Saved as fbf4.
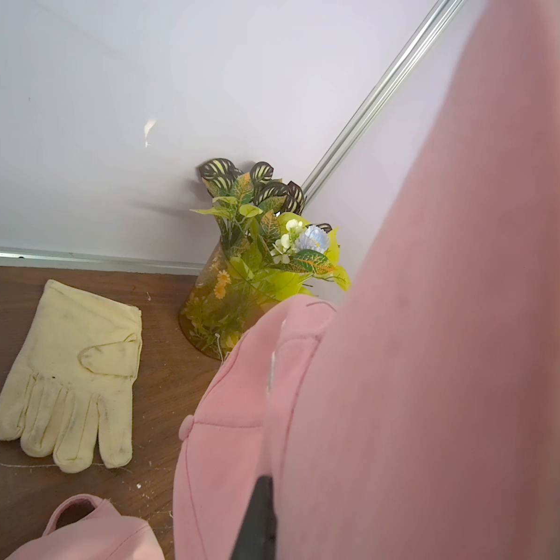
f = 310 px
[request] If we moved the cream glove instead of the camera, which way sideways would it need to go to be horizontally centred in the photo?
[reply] Right.
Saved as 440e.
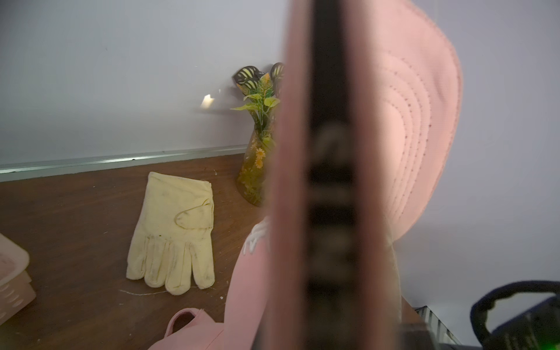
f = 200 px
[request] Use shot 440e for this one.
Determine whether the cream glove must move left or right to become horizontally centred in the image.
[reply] Right.
